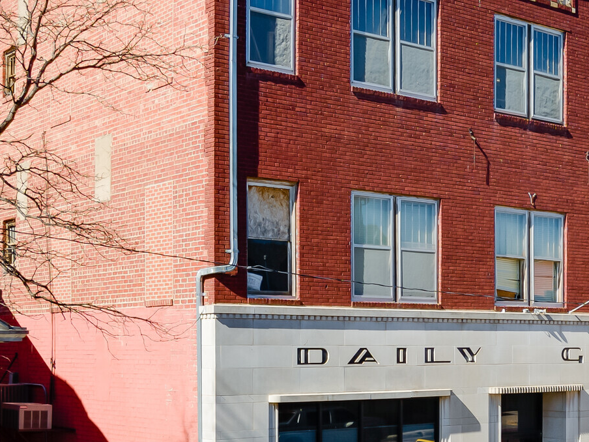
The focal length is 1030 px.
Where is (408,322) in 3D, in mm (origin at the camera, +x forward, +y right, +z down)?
(20125, 2230, 1988)

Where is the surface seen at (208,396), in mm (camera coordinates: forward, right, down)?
(17744, -1444, 2972)

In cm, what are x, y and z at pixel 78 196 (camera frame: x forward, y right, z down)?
(2219, -441, -49)

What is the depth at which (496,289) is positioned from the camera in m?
22.0

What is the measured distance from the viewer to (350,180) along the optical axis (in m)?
19.8

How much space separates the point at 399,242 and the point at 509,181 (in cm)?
337

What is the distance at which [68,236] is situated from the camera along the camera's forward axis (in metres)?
22.8

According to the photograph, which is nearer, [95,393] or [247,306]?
[247,306]

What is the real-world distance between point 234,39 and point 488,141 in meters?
6.36

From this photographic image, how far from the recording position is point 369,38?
67.3ft

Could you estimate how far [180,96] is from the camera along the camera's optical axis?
63.6 ft

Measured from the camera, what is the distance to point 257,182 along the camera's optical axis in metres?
19.0

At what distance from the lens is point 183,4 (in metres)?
19.4

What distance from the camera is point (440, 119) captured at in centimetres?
2120

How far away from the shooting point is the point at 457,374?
20.7 meters

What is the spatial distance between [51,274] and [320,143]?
7.10 m

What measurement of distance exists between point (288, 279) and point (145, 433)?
3979 millimetres

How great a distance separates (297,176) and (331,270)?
1.87m

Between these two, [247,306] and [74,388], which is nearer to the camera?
[247,306]

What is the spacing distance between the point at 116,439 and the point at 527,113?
438 inches
